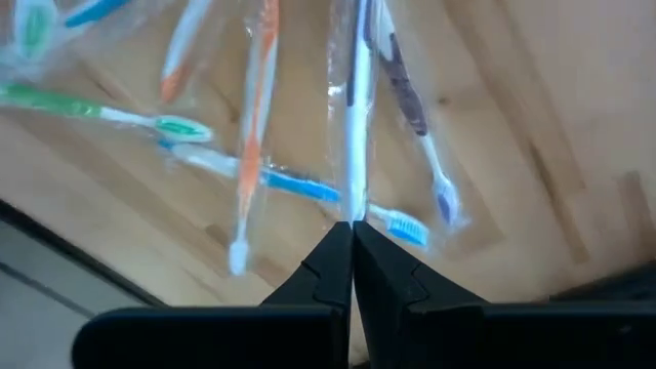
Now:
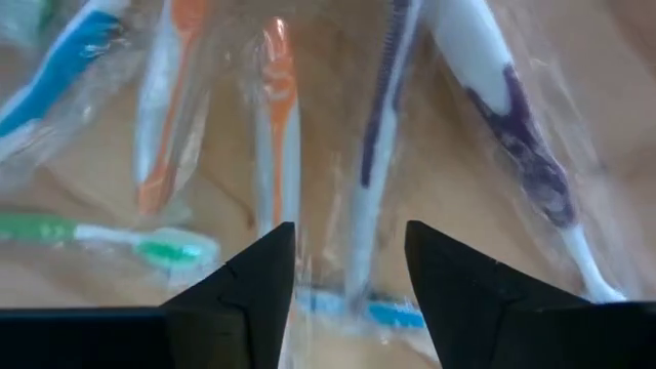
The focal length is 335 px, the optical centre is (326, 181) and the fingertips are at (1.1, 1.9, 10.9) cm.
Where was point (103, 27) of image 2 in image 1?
out of view
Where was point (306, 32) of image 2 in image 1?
out of view
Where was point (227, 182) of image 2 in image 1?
[221, 88]
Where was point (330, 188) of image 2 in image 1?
[290, 98]
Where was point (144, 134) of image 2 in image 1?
[179, 39]
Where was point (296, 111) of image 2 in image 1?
[276, 43]
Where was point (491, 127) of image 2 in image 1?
[383, 67]
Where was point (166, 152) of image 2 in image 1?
[189, 56]
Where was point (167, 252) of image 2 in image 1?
[181, 128]
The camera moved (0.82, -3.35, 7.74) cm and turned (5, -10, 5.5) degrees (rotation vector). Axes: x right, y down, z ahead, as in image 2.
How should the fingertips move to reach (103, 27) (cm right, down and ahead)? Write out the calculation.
In image 1: out of view, so can't triangulate
Depth by eye ≈ 9.4 cm
Right of the camera = (x - centre x) × depth / focal length = (103 - 326) × 9.4 / 335 = -6.3 cm
Down from the camera = (y - centre y) × depth / focal length = (27 - 181) × 9.4 / 335 = -4.3 cm
From the fingertips = (right, down, depth) - fingertips = (-6.3, -4.3, 9.4) - (1.1, 1.9, 10.9) = (-7.4, -6.2, -1.5) cm
Would closing now pinch that exact spot? no
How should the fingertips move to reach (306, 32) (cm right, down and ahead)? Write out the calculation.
In image 1: out of view, so can't triangulate
Depth by eye ≈ 9.2 cm
Right of the camera = (x - centre x) × depth / focal length = (306 - 326) × 9.2 / 335 = -0.5 cm
Down from the camera = (y - centre y) × depth / focal length = (32 - 181) × 9.2 / 335 = -4.1 cm
From the fingertips = (right, down, depth) - fingertips = (-0.5, -4.1, 9.2) - (1.1, 1.9, 10.9) = (-1.6, -6.0, -1.7) cm
Would closing now pinch that exact spot? no
